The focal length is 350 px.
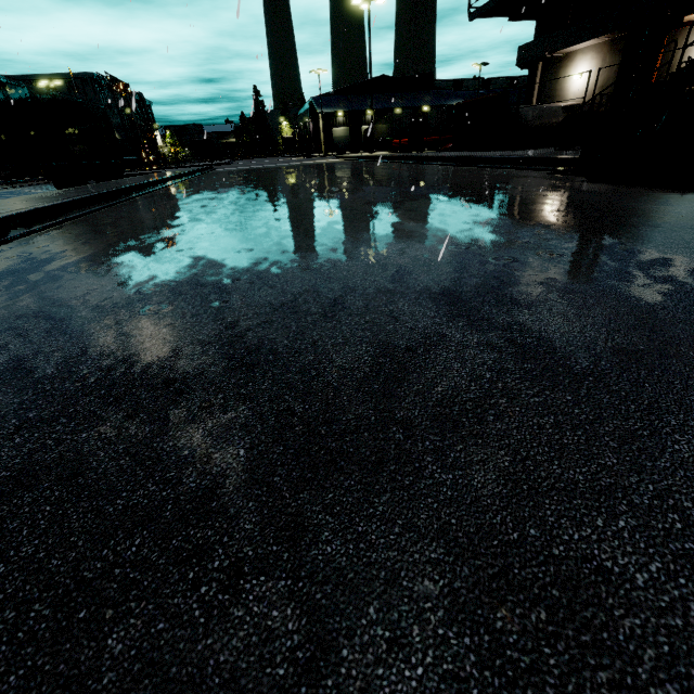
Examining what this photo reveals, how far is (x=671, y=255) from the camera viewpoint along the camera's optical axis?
2.53m

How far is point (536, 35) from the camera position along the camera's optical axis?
72.2 feet

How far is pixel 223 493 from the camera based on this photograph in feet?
3.29

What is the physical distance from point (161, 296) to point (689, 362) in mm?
2978

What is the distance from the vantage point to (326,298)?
226 centimetres

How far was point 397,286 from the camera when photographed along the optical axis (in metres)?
2.36

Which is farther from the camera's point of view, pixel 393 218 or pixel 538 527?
pixel 393 218

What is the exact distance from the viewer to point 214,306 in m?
2.28

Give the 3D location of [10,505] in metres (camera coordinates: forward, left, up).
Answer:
(1.02, 0.99, -0.47)

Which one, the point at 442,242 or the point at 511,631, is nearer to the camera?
the point at 511,631

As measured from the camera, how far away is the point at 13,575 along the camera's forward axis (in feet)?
2.76

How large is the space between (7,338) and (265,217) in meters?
3.90

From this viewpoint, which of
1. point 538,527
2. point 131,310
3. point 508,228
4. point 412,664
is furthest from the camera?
point 508,228

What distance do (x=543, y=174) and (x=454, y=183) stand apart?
7.63 ft

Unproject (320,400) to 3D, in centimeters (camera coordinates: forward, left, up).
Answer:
(135, 10, -21)

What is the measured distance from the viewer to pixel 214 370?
5.22 feet

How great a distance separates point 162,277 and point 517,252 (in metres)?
2.99

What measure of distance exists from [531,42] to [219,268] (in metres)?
28.2

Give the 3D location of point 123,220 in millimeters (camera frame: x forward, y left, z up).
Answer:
(6125, 3953, 2230)

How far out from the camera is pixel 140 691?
64cm

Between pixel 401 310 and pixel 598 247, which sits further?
pixel 598 247

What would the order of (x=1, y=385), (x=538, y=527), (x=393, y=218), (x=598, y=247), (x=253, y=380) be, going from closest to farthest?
(x=538, y=527) < (x=253, y=380) < (x=1, y=385) < (x=598, y=247) < (x=393, y=218)

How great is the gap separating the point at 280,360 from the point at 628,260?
2585 millimetres
